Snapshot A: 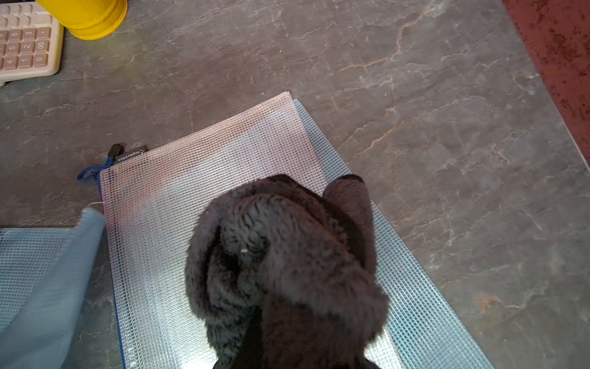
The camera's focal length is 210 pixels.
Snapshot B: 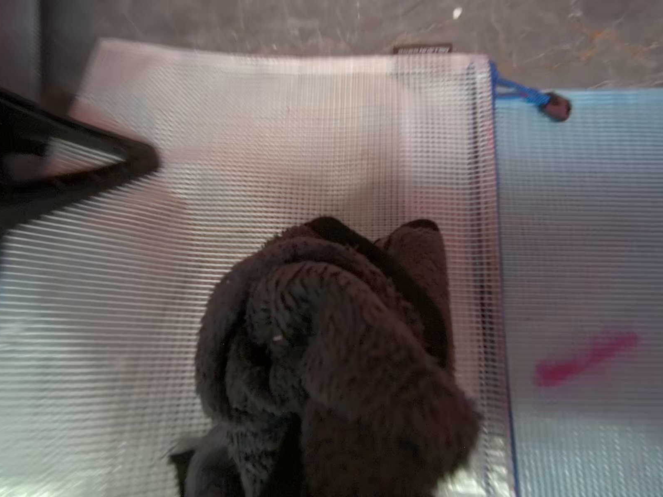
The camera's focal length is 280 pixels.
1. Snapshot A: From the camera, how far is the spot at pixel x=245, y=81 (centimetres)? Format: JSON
{"value_cm": 26.9}
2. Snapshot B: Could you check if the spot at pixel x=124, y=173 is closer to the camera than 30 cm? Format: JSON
{"value": true}
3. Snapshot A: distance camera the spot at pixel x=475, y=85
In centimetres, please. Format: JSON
{"value_cm": 24.5}
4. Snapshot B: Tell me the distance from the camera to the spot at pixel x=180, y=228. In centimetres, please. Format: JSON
{"value_cm": 15.6}
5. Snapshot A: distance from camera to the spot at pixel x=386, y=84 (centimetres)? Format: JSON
{"value_cm": 25.3}
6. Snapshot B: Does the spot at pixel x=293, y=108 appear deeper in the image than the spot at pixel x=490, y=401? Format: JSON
{"value": true}
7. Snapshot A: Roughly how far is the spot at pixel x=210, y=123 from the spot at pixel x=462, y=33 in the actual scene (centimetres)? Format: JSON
{"value_cm": 33.7}
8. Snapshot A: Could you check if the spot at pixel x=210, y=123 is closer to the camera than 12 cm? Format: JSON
{"value": false}
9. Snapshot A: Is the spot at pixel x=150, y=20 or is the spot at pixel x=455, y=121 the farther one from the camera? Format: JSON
{"value": "spot at pixel x=150, y=20"}
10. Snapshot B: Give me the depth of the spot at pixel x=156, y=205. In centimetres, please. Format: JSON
{"value_cm": 15.9}
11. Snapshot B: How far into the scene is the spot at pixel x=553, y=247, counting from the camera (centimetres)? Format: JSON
{"value_cm": 15.1}
